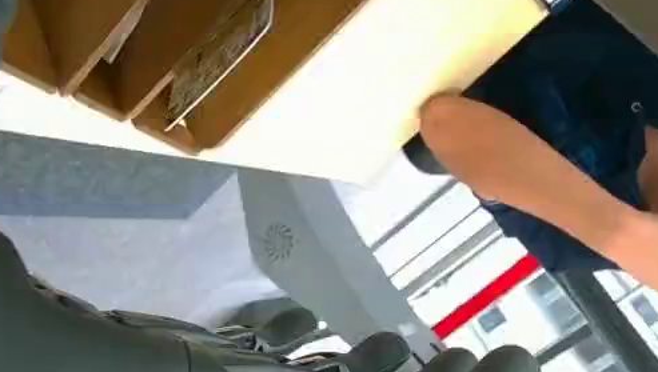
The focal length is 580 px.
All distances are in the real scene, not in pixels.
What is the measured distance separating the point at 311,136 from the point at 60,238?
151.1 cm

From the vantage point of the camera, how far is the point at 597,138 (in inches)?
27.24

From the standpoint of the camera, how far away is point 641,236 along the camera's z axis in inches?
21.41

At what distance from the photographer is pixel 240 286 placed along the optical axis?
295.9cm

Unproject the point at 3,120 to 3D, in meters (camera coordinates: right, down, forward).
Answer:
(-0.190, -0.039, 0.352)

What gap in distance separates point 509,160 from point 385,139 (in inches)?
5.68

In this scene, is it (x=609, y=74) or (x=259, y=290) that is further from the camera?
(x=259, y=290)

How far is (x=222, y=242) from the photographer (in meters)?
2.428

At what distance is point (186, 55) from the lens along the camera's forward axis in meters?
0.217

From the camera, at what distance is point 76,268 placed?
80.13 inches

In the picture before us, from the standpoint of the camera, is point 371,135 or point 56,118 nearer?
point 56,118

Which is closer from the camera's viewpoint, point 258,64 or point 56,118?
point 258,64

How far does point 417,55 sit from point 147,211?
5.175 ft

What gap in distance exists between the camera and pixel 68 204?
5.633ft

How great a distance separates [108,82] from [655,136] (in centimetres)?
65.6

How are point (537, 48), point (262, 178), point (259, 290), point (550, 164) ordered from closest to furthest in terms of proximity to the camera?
point (550, 164), point (537, 48), point (262, 178), point (259, 290)

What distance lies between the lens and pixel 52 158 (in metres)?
1.527

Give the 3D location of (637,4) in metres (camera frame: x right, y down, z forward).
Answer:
(0.141, -0.083, 0.249)

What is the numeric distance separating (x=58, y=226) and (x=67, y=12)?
5.619ft

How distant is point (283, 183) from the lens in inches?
53.77

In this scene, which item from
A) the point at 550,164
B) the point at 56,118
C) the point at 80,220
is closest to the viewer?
the point at 56,118

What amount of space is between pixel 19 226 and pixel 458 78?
148.8cm

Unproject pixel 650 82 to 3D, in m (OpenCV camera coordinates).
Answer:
(0.406, -0.131, 0.691)
